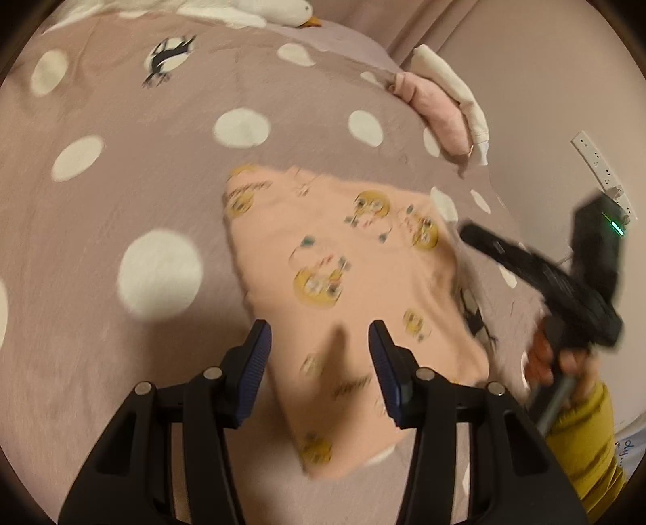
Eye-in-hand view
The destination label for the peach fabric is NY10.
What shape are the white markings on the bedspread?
Round dots
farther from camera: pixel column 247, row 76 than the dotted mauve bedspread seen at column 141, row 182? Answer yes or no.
Yes
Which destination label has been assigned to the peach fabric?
NY10
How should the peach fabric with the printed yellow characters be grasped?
Gently pinch a raised fold
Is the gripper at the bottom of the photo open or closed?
It is open
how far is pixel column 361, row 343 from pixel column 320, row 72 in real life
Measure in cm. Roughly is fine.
Taking depth into account, pixel column 320, row 72 and pixel column 361, row 343 are 38 cm apart.
